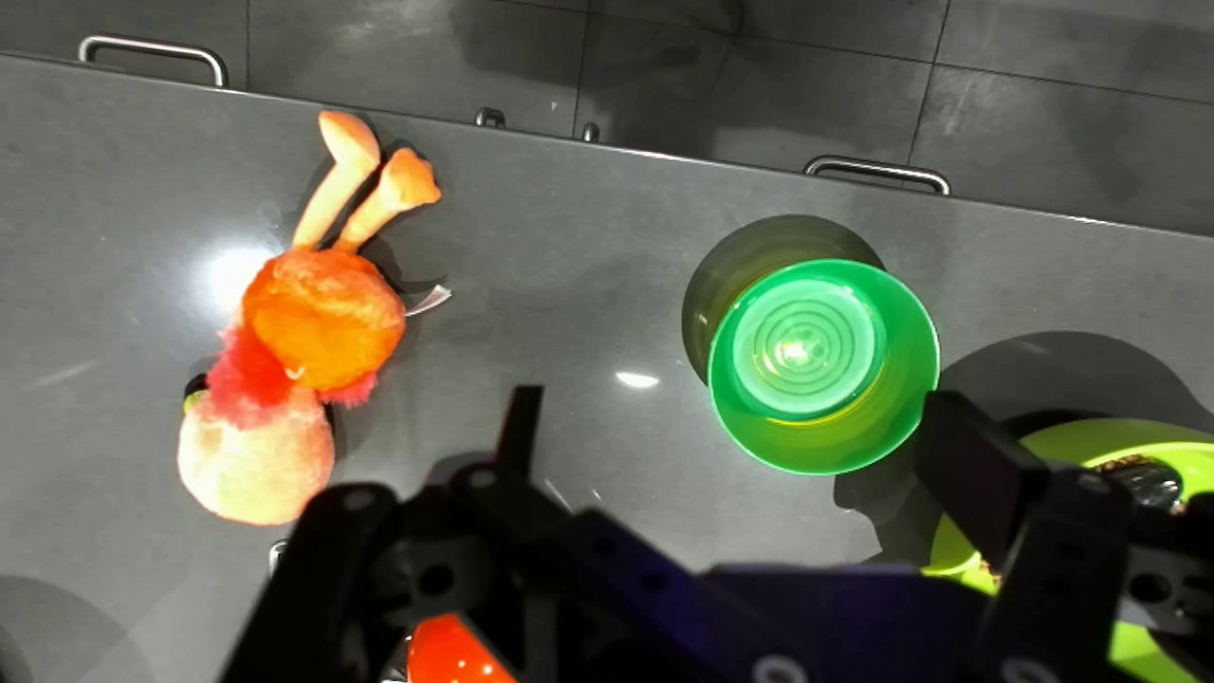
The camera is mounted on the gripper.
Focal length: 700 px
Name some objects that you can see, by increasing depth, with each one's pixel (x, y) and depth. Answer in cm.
lime green bowl: [1089, 443]; 34.9 cm
orange plush toy: [313, 327]; 35.2 cm
lime green bowl: [822, 366]; 41.4 cm

